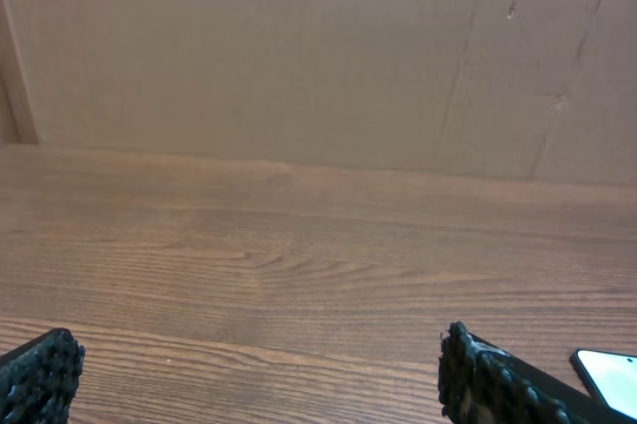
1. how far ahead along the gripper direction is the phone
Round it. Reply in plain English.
5 inches forward.
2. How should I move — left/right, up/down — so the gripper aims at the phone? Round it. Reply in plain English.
10 inches to the right and 6 inches down, roughly.
